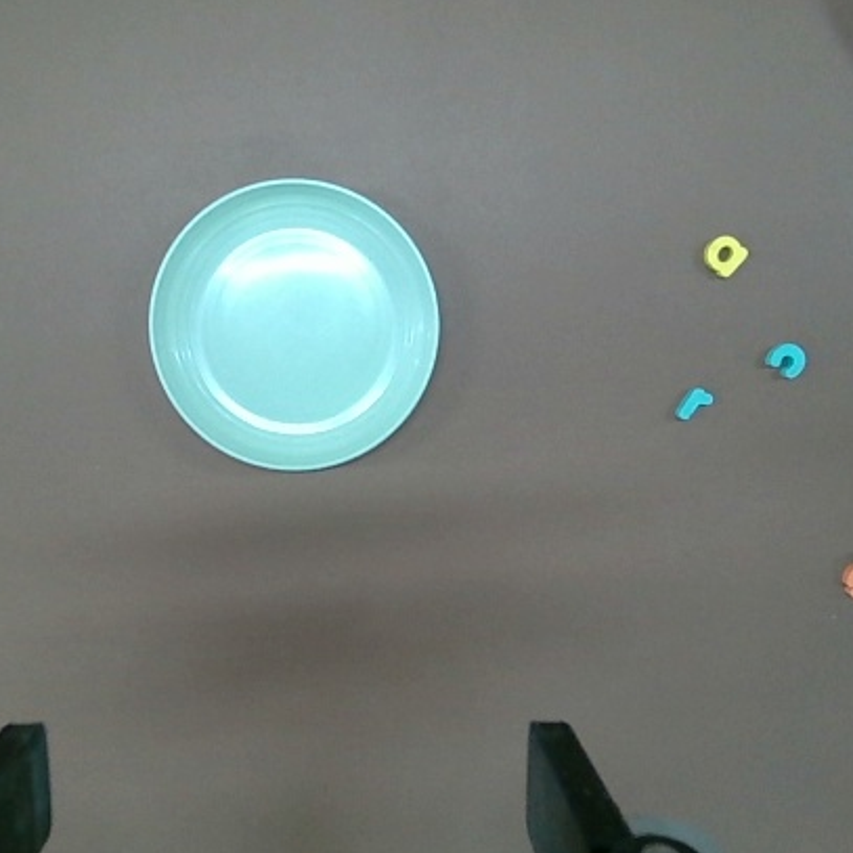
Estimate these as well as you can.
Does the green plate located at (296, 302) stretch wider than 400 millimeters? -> No.
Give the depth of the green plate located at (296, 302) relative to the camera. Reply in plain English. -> Estimated at 570 millimeters.
